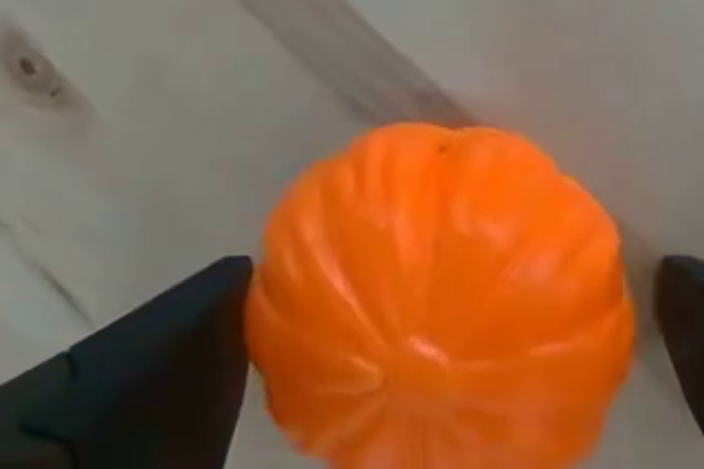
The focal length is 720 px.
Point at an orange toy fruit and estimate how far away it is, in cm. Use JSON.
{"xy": [441, 311], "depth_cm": 8.6}
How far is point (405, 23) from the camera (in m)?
0.113
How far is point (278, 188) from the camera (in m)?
0.121
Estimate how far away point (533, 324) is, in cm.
8.7
